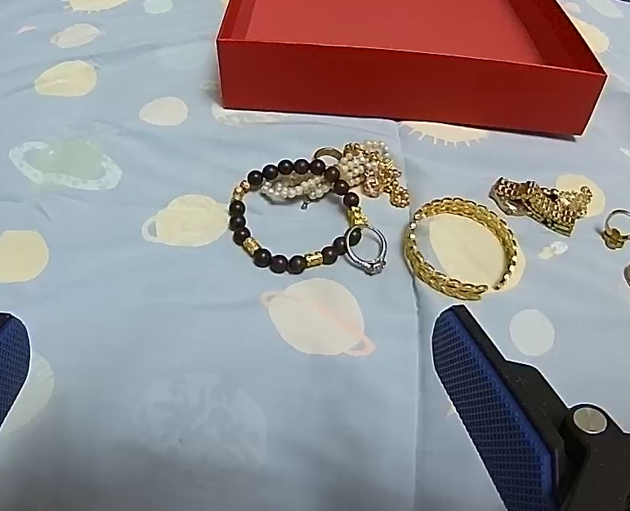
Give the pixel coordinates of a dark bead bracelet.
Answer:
(290, 219)

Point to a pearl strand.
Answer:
(357, 164)

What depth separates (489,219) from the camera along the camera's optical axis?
0.255 metres

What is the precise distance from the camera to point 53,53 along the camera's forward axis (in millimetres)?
319

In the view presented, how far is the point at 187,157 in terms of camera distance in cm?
26.8

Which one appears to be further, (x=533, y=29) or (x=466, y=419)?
(x=533, y=29)

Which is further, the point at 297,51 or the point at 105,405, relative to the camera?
the point at 297,51

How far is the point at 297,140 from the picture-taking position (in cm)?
28.2

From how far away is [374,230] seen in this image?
245 mm

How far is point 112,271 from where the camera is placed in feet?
0.721

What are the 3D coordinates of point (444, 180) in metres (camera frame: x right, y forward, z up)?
(0.072, 0.273, 0.039)

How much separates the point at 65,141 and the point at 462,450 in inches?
10.35

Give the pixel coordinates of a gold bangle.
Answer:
[460,250]

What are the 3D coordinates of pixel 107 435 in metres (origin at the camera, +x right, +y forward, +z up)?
(-0.077, 0.176, -0.072)

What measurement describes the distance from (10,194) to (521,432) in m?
0.263

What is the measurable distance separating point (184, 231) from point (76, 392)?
9.3 centimetres

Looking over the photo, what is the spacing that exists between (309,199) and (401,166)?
5.8 centimetres

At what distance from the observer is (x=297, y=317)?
0.711ft

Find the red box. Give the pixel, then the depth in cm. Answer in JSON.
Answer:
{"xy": [403, 74], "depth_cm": 27.0}

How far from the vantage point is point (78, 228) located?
0.758ft

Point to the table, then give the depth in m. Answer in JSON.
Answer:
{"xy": [85, 452], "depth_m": 0.171}

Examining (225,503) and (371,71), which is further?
(371,71)
